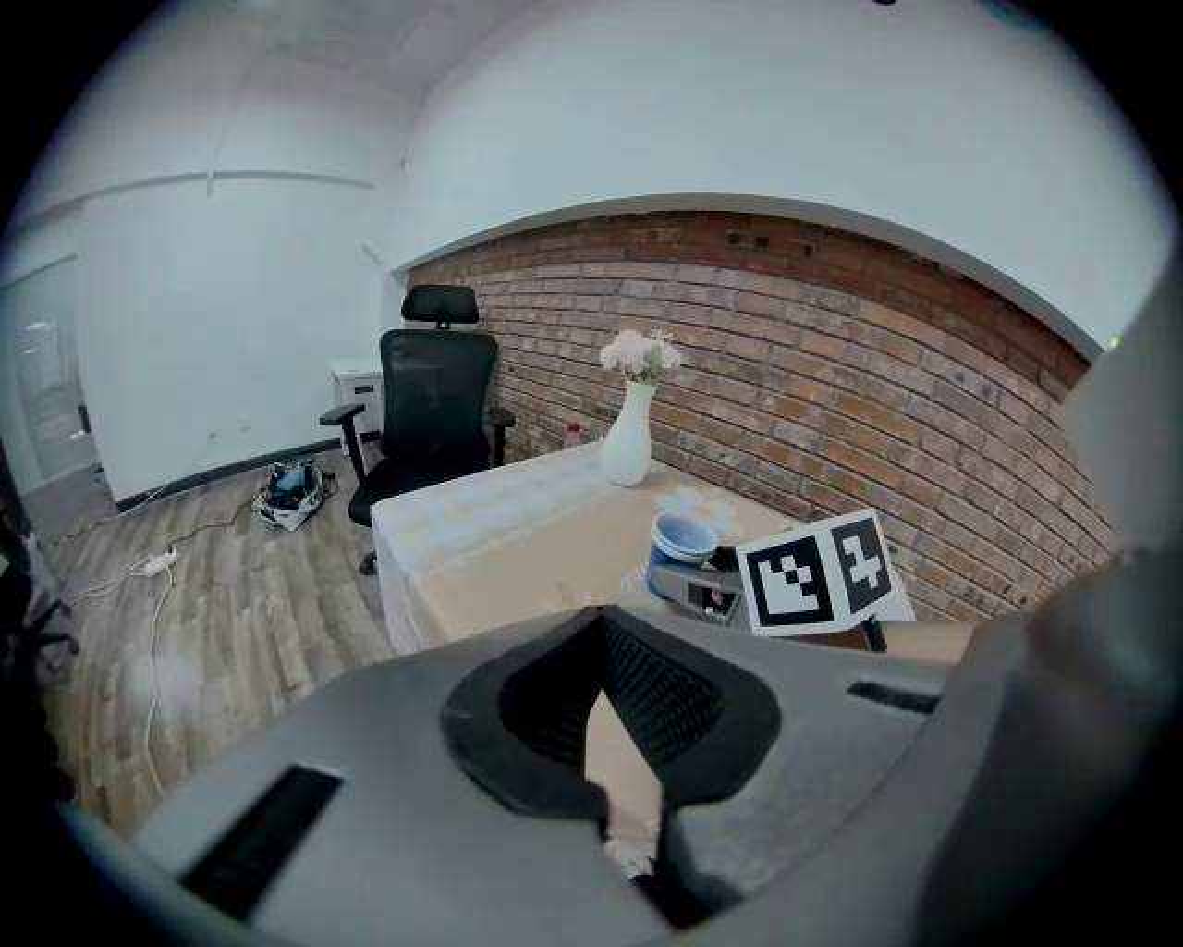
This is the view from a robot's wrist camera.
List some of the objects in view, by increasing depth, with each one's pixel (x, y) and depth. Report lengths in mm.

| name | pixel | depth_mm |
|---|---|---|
| blue cup | [682, 539] | 313 |
| white flower vase | [625, 452] | 533 |
| black office chair | [437, 420] | 1139 |
| white cabinet | [355, 380] | 1223 |

